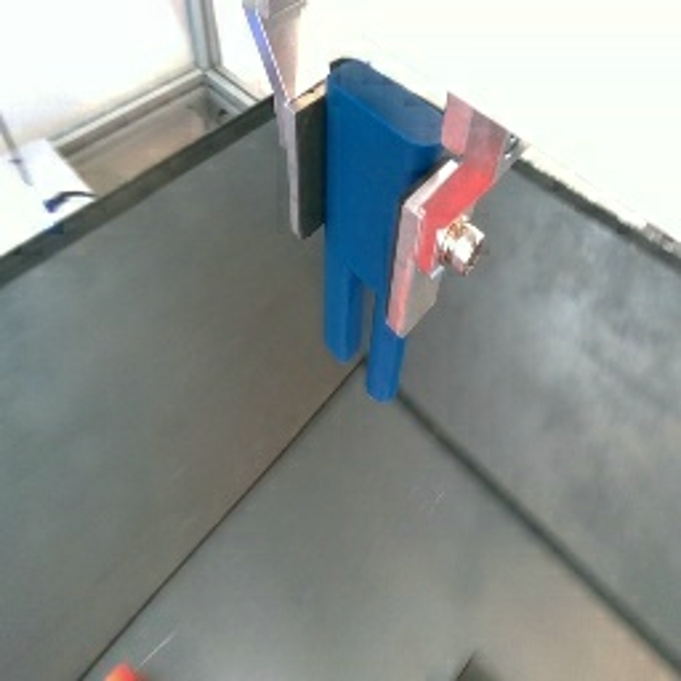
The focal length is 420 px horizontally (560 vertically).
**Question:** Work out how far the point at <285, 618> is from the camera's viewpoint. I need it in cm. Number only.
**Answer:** 34.0

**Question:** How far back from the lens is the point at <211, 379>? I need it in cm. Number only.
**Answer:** 36.2

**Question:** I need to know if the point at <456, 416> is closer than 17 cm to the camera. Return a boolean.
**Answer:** False

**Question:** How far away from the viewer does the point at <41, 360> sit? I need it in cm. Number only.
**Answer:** 29.2

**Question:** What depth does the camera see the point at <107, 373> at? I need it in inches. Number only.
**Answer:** 12.5

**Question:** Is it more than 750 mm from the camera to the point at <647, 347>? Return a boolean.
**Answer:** False

